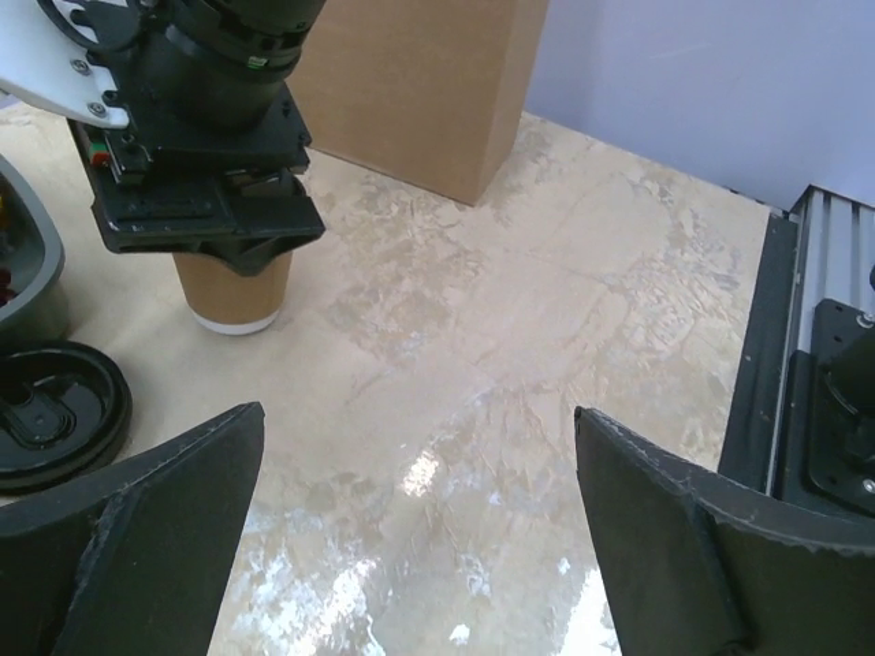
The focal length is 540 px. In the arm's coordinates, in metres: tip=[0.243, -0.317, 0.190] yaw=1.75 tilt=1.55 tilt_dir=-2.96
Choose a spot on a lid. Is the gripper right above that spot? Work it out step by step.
Lid: pixel (64, 395)
Where the gripper would land: (401, 596)
Offset right in the picture ≈ -0.203 m
Offset up in the picture ≈ 0.097 m
Picture right, in the arm's axes = (cos(yaw), sin(yaw)) = (cos(1.75), sin(1.75)) = (-0.178, 0.984)
Picture up, in the arm's axes = (-sin(yaw), cos(yaw)) = (-0.984, -0.178)
Move = offset right * picture right + offset up * picture up = -0.203 * (-0.178, 0.984) + 0.097 * (-0.984, -0.178) = (-0.059, -0.217) m
New position = tip + move = (0.243, -0.317) + (-0.059, -0.217) = (0.184, -0.534) m
Distance to move = sqrt((-0.059)^2 + (-0.217)^2) = 0.225 m
Lined up (within 0.02 m)? 0.225 >= 0.02, so no
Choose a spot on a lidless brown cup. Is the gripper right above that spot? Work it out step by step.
Lidless brown cup: pixel (233, 304)
Where the gripper would land: (401, 596)
Offset right in the picture ≈ -0.119 m
Offset up in the picture ≈ 0.164 m
Picture right, in the arm's axes = (cos(yaw), sin(yaw)) = (cos(1.75), sin(1.75)) = (-0.178, 0.984)
Picture up, in the arm's axes = (-sin(yaw), cos(yaw)) = (-0.984, -0.178)
Move = offset right * picture right + offset up * picture up = -0.119 * (-0.178, 0.984) + 0.164 * (-0.984, -0.178) = (-0.140, -0.146) m
New position = tip + move = (0.243, -0.317) + (-0.140, -0.146) = (0.103, -0.463) m
Distance to move = sqrt((-0.140)^2 + (-0.146)^2) = 0.202 m
Lined up (within 0.02 m)? 0.202 >= 0.02, so no
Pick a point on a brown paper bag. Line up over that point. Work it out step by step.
Brown paper bag: pixel (408, 88)
Where the gripper would land: (401, 596)
Offset right in the picture ≈ -0.015 m
Offset up in the picture ≈ 0.370 m
Picture right, in the arm's axes = (cos(yaw), sin(yaw)) = (cos(1.75), sin(1.75)) = (-0.178, 0.984)
Picture up, in the arm's axes = (-sin(yaw), cos(yaw)) = (-0.984, -0.178)
Move = offset right * picture right + offset up * picture up = -0.015 * (-0.178, 0.984) + 0.370 * (-0.984, -0.178) = (-0.361, -0.081) m
New position = tip + move = (0.243, -0.317) + (-0.361, -0.081) = (-0.118, -0.398) m
Distance to move = sqrt((-0.361)^2 + (-0.081)^2) = 0.370 m
Lined up before moving (within 0.02 m)? 0.370 >= 0.02, so no
